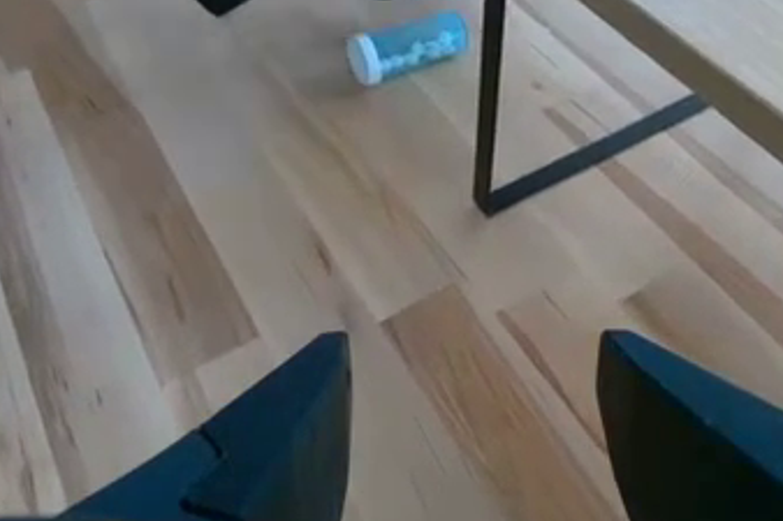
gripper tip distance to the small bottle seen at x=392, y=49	32.0 centimeters.
